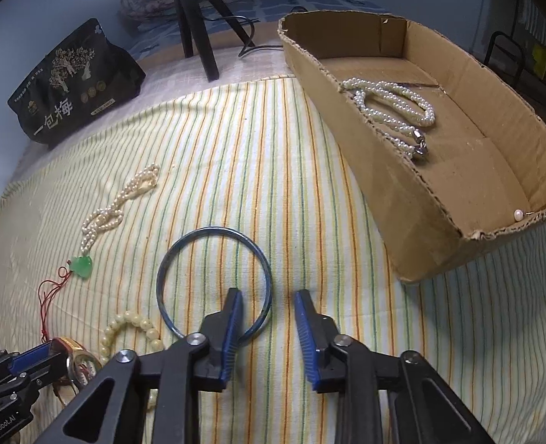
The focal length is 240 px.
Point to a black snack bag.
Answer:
(75, 85)

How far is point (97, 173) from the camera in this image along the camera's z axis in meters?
0.19

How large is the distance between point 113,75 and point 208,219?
0.28 metres

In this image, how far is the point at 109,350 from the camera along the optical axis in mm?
112

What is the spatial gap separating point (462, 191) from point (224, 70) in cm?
28.2

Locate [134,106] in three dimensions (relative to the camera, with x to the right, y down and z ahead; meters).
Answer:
(-0.179, -0.155, 0.245)

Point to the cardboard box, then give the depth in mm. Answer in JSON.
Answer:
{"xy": [435, 212], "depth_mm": 61}

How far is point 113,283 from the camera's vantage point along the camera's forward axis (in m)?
0.13

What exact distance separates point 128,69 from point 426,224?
0.38 metres

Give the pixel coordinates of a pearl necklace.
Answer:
(393, 109)

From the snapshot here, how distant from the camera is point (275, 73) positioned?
0.734ft

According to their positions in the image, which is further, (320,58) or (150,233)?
(320,58)

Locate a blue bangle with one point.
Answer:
[216, 280]

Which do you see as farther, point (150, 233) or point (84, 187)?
point (84, 187)

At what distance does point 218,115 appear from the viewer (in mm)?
192

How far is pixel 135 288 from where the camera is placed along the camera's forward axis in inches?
5.11

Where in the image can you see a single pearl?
(519, 215)

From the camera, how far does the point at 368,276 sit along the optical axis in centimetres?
11.6

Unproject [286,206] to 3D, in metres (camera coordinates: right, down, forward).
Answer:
(0.008, -0.009, 0.141)

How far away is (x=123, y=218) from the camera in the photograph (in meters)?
0.16

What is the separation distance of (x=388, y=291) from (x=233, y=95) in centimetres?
21.1

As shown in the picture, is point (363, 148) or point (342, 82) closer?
point (363, 148)
